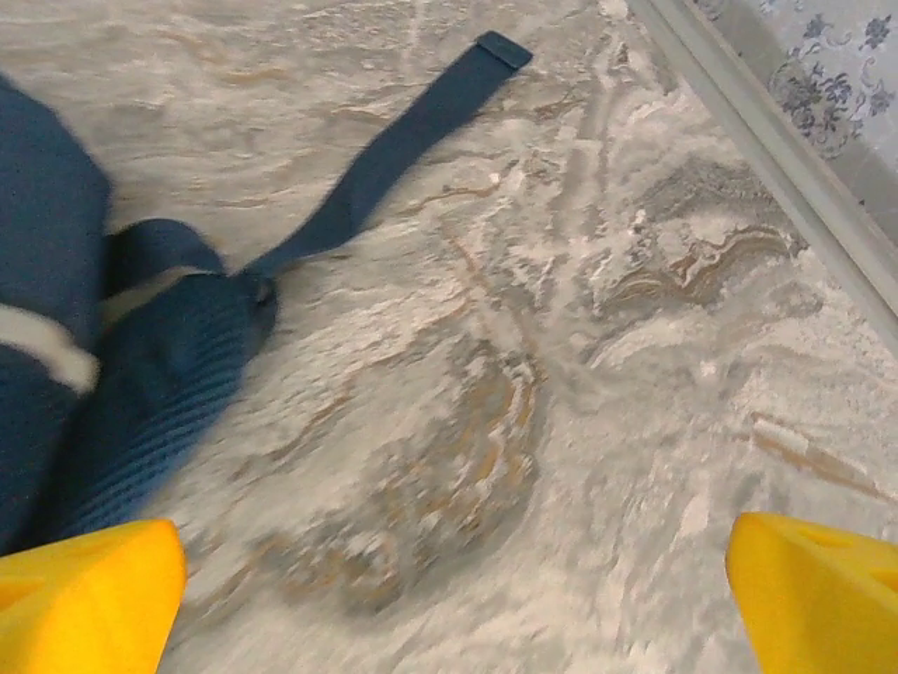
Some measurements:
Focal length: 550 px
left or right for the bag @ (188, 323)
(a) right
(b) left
b

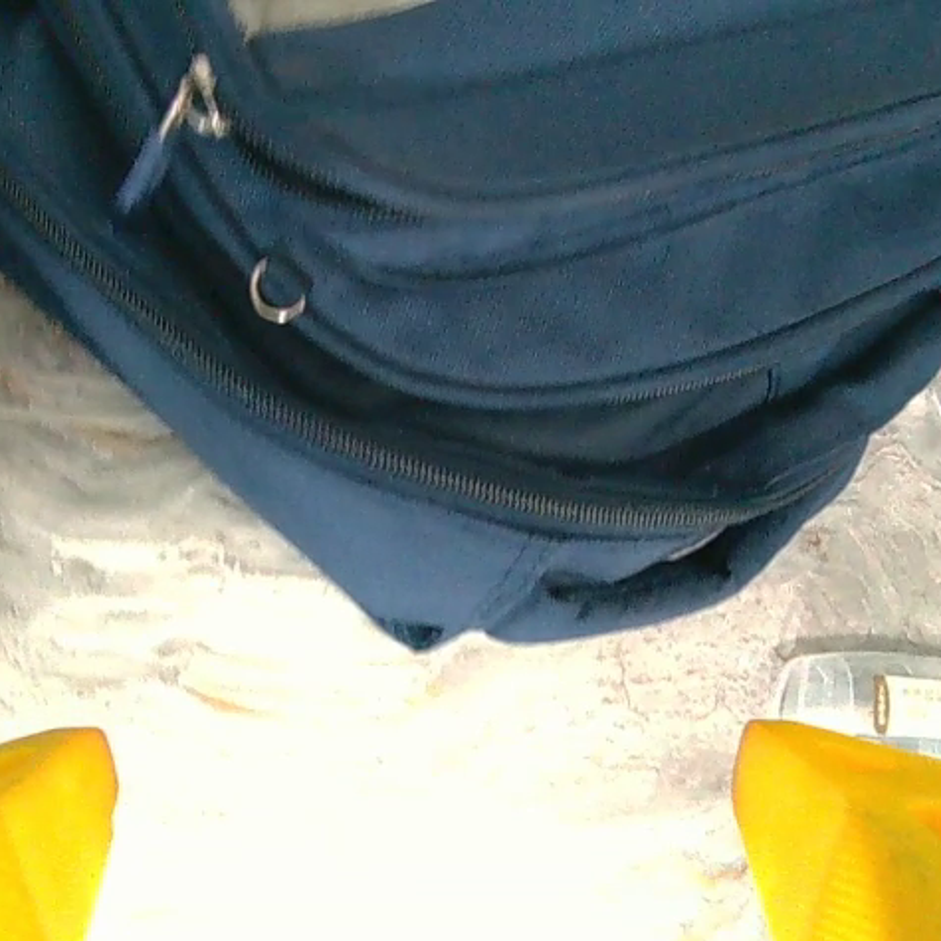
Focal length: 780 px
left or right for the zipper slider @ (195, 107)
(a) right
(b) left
b

